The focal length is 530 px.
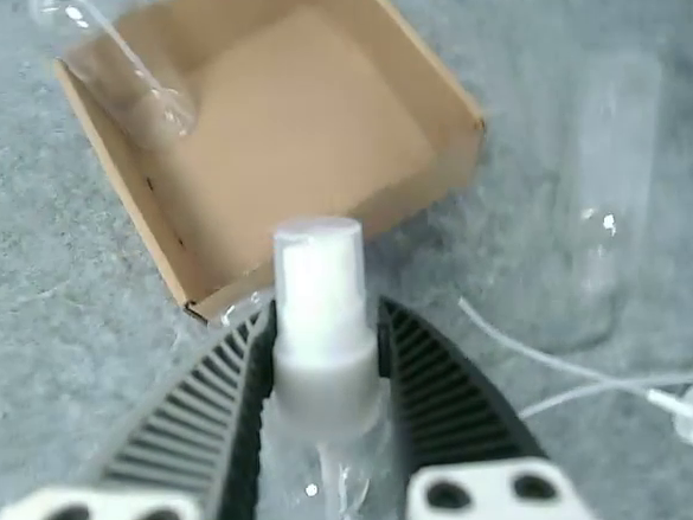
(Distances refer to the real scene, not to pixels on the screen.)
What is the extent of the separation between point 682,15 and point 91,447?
36.0 cm

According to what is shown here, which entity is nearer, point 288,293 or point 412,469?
point 412,469

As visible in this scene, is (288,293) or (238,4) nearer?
(288,293)

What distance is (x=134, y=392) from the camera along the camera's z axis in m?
0.251

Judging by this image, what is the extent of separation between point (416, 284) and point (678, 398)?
4.68 inches

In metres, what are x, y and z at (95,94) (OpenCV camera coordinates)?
(-0.126, -0.083, 0.270)

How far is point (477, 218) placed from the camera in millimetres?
255

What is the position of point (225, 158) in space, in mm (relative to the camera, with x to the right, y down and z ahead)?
(-67, -56, 295)

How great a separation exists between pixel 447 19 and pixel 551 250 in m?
0.142

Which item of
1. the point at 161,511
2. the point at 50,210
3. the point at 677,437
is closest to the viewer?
the point at 161,511

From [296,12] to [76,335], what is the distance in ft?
0.710

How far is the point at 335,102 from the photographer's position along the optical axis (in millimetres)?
297

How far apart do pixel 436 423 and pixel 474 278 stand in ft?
0.530

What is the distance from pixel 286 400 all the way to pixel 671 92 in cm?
25.5

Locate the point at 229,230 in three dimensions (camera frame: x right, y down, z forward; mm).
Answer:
(-62, -16, 282)

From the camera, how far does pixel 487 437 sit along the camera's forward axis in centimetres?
8.8

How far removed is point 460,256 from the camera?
0.821 feet

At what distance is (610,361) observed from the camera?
0.754 feet

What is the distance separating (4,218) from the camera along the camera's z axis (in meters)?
0.289

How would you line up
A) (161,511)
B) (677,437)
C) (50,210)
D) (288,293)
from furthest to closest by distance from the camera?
(50,210), (677,437), (288,293), (161,511)

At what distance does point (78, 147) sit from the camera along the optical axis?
0.296 metres

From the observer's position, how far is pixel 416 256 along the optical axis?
253mm

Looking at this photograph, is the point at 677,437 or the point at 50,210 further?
the point at 50,210
